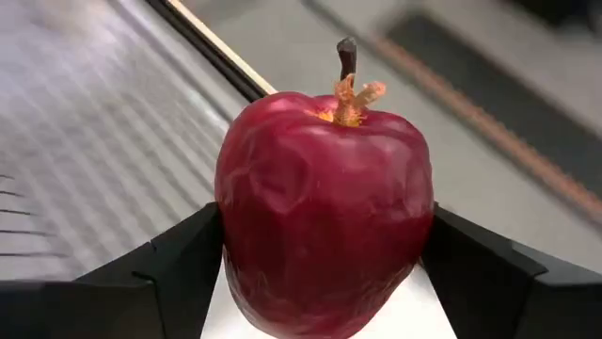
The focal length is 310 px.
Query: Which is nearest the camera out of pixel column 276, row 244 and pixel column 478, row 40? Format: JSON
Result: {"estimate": "pixel column 276, row 244"}
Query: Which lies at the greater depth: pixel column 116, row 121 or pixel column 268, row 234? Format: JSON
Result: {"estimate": "pixel column 116, row 121"}
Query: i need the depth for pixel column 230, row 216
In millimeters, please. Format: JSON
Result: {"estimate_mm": 89}
